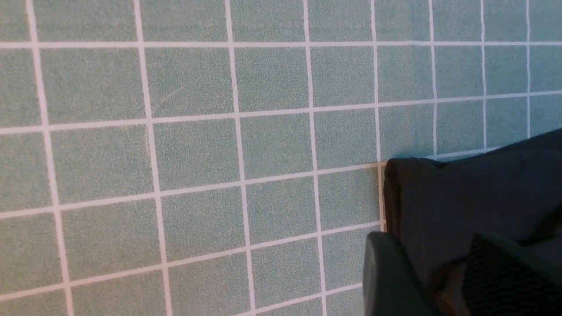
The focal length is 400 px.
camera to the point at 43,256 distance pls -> about 194 millimetres
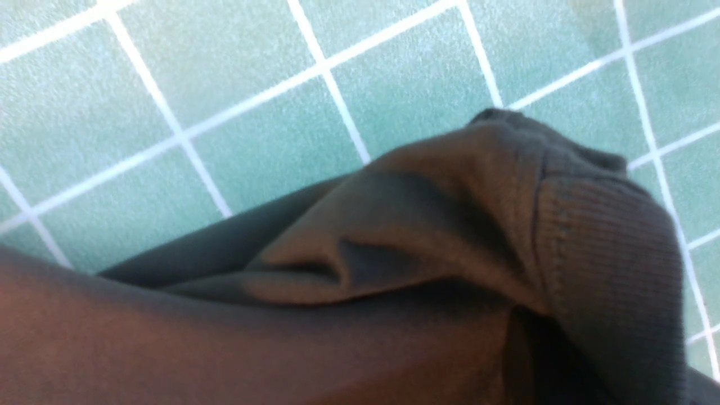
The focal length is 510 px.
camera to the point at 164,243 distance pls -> about 158 millimetres
